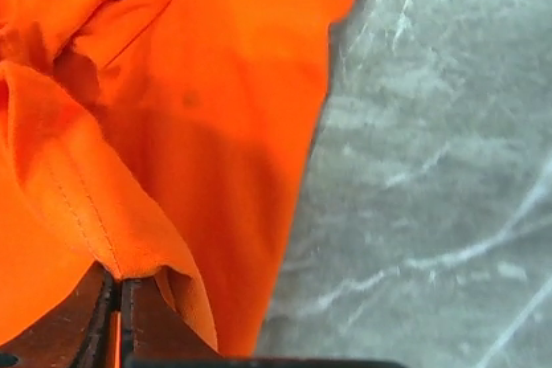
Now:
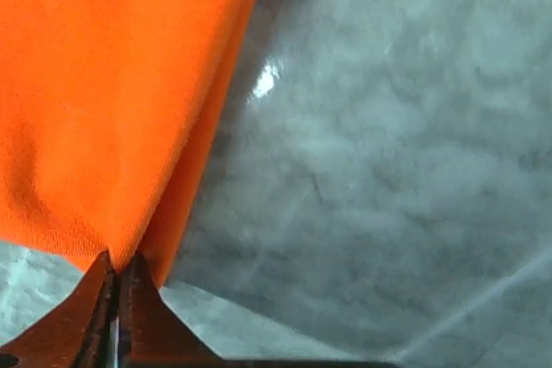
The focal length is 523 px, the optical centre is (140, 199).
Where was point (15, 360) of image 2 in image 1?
on the gripper
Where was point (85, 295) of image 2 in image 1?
on the gripper
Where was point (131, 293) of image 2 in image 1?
on the gripper
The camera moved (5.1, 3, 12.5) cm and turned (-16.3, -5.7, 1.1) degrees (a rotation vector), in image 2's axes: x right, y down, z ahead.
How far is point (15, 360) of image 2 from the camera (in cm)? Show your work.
In image 1: it moves with the camera, so can't triangulate
Depth by eye ≈ 7.4 cm
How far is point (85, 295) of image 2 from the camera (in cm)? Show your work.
In image 1: it moves with the camera, so can't triangulate
Depth by eye ≈ 10.7 cm
